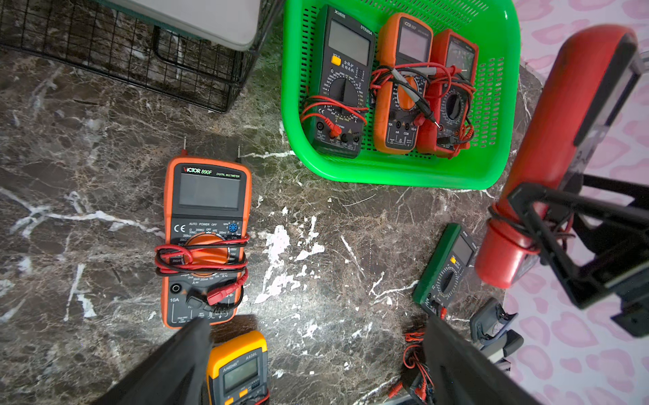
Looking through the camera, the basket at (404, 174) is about 27.1 cm away.
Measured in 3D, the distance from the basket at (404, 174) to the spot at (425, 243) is 22.6 cm.
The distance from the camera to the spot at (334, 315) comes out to 36.3 cm.
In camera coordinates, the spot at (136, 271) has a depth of 24.6 cm.
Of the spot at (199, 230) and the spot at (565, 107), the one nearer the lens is the spot at (565, 107).
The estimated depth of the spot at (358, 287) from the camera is 37.9 cm.
